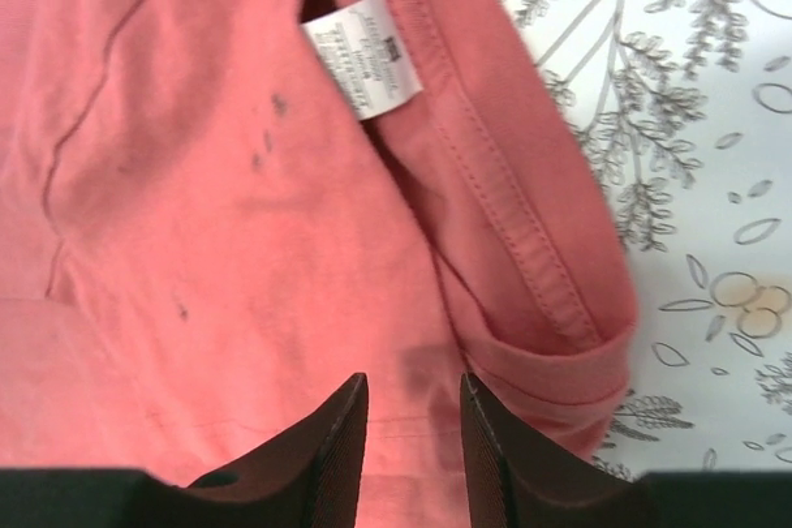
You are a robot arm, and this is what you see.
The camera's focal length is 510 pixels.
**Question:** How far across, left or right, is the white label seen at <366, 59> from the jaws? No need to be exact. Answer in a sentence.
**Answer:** The sideways correction needed to align the end effector with the white label seen at <366, 59> is 11 mm to the left.

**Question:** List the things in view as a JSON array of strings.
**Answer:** ["coral-red fabric garment", "white tag", "white surface with a botanical print", "black gripper fingers"]

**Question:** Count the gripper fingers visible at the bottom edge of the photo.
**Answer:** Two fingers

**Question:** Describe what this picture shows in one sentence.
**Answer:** A black two-fingered gripper is positioned over a coral-red piece of fabric with a white tag, lying on a white surface printed with leaves and berries.

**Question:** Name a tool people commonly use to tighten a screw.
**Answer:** A screwdriver

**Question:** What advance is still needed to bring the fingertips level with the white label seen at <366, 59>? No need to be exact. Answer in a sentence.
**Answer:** Counting only the direction the gripper points, the white label seen at <366, 59> is ahead of the jaw tips by 49 mm.

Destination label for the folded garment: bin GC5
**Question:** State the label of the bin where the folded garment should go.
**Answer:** GC5

